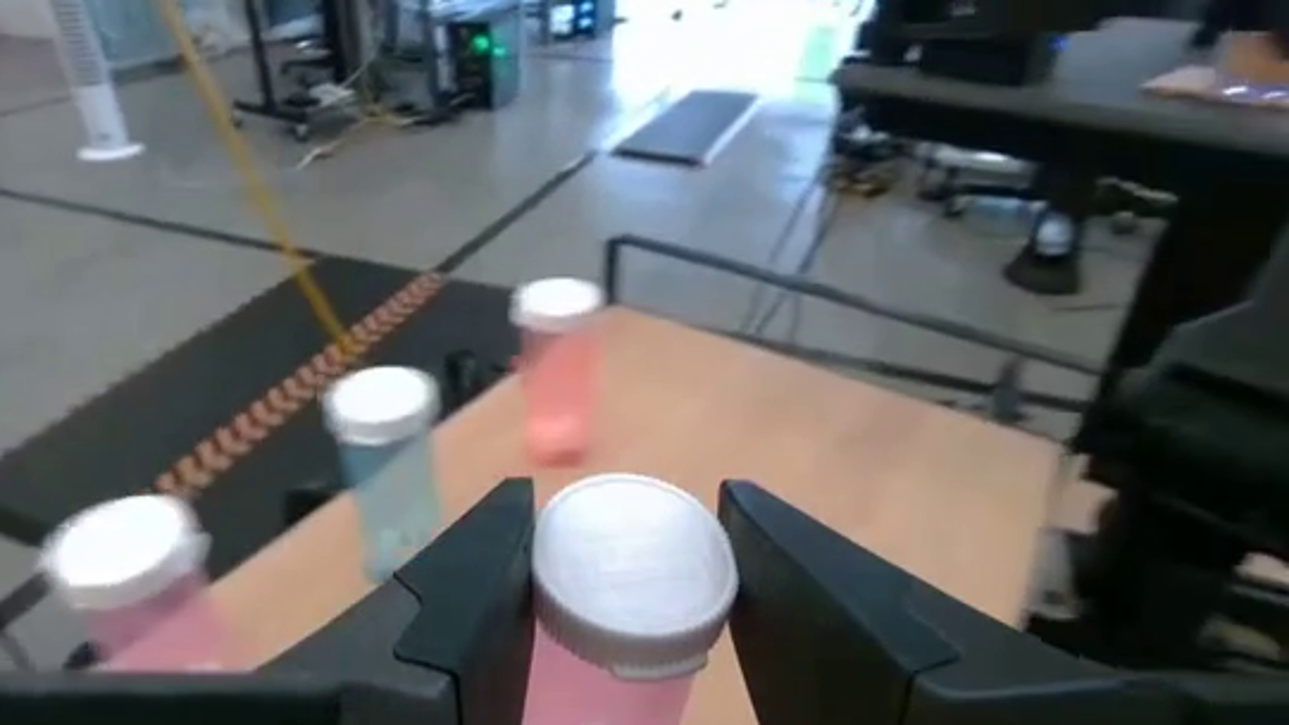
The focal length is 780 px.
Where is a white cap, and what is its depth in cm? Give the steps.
Location: (632, 564)
Edges: (537, 526), (722, 619)
Apparent size = √((722 - 537)² + (619 - 526)²) = 207 px
Actual size ≈ 2.4 cm
Distance = focal length · actual size / apparent size = 780 · 2.4 / 207 = 9.0 cm
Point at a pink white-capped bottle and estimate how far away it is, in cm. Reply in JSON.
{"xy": [125, 554], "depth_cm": 15.4}
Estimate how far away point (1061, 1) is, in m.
0.168
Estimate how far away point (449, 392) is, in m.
1.070
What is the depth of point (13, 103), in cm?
441.4
